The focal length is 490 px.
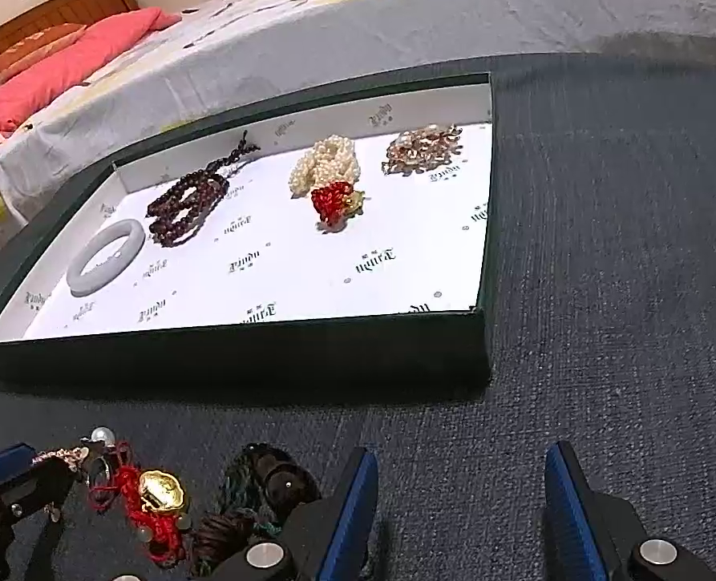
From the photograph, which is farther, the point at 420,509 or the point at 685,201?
the point at 685,201

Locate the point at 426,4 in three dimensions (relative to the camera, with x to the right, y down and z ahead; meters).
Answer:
(0.055, -0.296, 0.443)

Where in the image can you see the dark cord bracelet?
(252, 507)

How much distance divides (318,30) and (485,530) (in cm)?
51.9

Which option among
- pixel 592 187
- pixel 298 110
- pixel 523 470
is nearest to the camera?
pixel 523 470

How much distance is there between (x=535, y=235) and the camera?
211 millimetres

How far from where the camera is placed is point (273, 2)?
81.4 cm

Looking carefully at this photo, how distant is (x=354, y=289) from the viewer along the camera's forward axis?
0.21 meters

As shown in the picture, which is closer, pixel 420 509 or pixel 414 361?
pixel 420 509

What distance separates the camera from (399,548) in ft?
0.42

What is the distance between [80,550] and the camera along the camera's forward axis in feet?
0.52

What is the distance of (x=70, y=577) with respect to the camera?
15.0 cm

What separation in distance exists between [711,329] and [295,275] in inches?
7.19

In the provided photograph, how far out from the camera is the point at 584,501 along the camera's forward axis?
0.272ft

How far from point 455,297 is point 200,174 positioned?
0.770 feet

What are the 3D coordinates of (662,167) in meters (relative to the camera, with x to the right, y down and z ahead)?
(0.163, -0.073, 0.228)

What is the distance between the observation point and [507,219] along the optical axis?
0.739 ft

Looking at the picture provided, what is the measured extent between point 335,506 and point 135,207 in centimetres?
35.4
